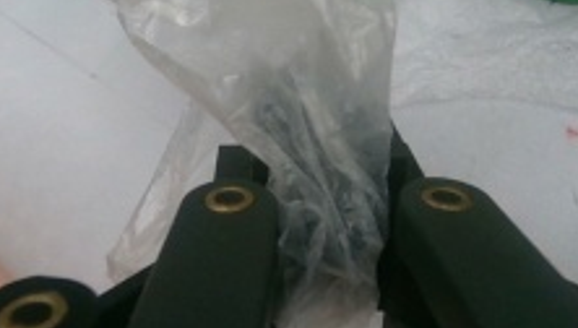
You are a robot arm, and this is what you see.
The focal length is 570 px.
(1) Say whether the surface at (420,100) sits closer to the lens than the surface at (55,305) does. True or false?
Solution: False
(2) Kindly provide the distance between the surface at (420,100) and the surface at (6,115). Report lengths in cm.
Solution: 16.5 centimetres
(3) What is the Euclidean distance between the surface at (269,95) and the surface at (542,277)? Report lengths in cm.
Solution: 5.3 centimetres
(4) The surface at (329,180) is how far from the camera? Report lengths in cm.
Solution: 9.3 centimetres
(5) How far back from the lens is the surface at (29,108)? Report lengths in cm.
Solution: 22.6 centimetres
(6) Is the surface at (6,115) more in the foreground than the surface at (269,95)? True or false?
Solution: False
